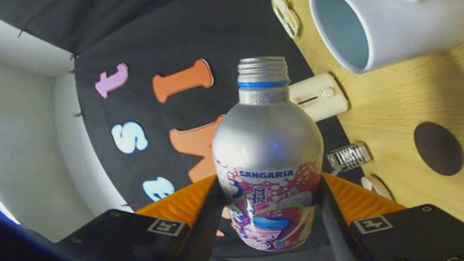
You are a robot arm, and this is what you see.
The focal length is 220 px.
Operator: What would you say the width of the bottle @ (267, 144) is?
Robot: 2.2 inches
